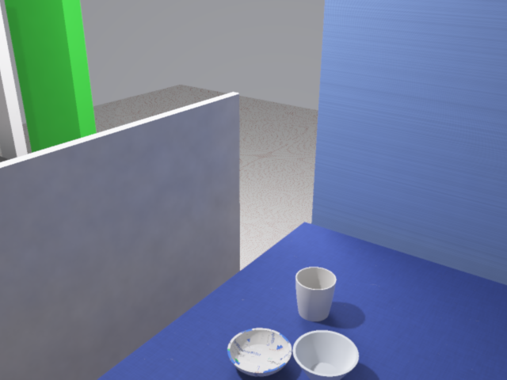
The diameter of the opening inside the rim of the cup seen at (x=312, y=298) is 7.1cm.
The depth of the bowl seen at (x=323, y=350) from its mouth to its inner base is 4.3cm.
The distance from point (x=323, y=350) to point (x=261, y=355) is 10.4cm.
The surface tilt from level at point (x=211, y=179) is 90°.
